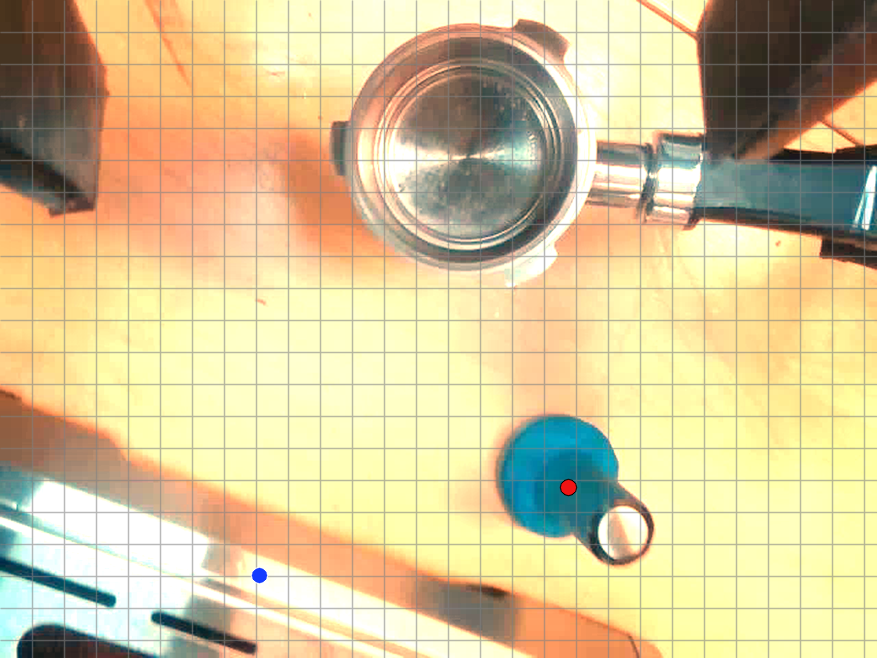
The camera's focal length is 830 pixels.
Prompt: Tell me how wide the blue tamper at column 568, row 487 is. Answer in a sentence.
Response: It measures about 4.7 cm.

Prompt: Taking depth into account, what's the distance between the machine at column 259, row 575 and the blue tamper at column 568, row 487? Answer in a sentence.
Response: It comes to 11.6 cm.

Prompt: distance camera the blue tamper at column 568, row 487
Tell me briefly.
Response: 31.4 cm.

